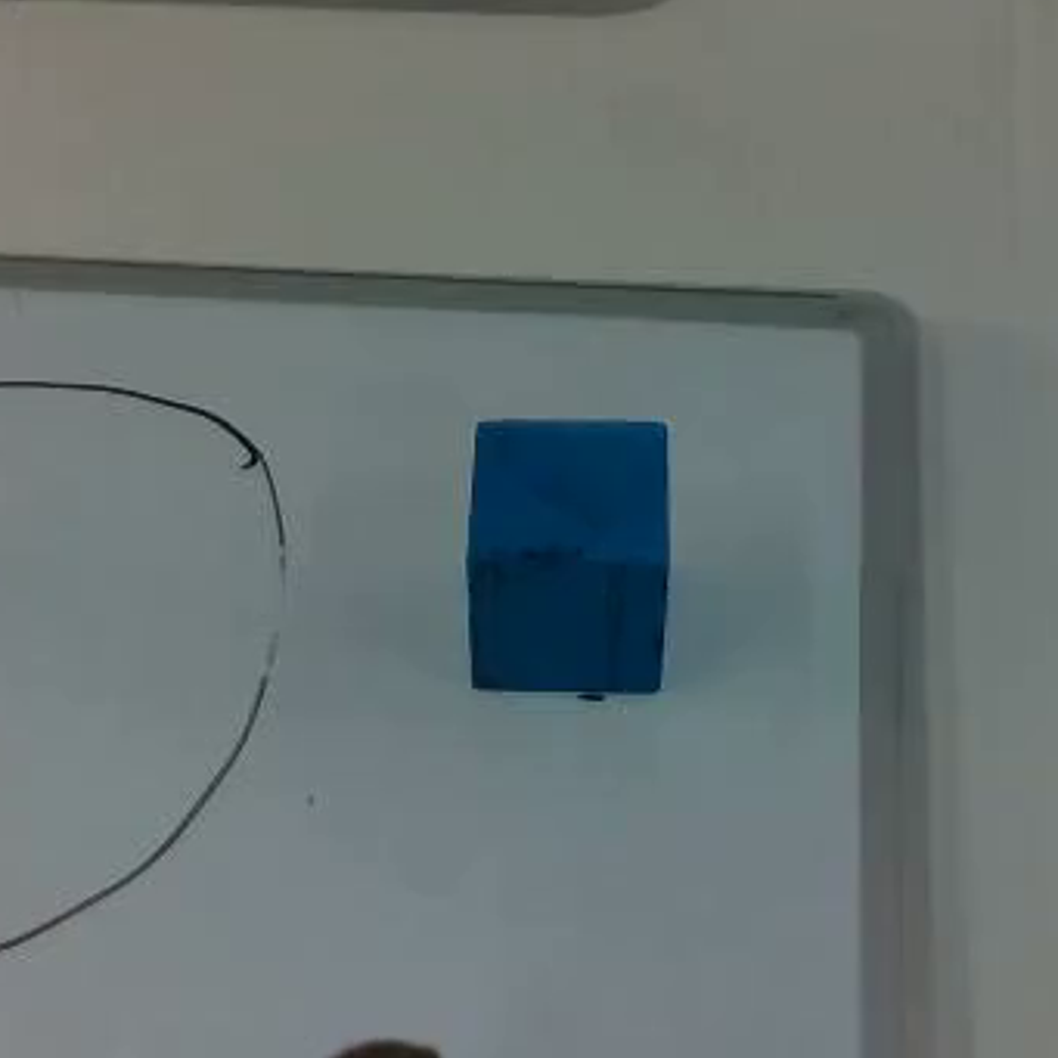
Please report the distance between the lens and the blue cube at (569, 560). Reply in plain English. In camera coordinates, the blue cube at (569, 560) has a depth of 454 millimeters.
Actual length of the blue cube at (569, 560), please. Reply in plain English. In real life, the blue cube at (569, 560) is about 70 millimeters long.
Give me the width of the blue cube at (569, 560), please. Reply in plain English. The true width of the blue cube at (569, 560) is 49 millimeters.
